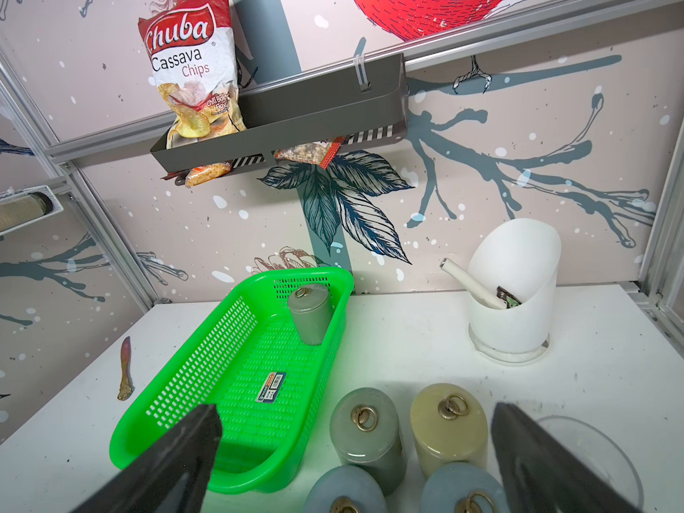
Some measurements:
Query: Position of the small sticker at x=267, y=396 w.r.t. the fingertips, camera axes x right, y down, z forward, in centimetres.
Result: -14.3, 17.2, 38.6
Query: In centimetres, how far is the grey-green canister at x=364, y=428 from the fingertips along x, y and z, given camera axes x right, y down, z forward? Positive values mean it lies in that axis's positive direction from the fingertips.
Result: 1.2, 12.4, 21.2
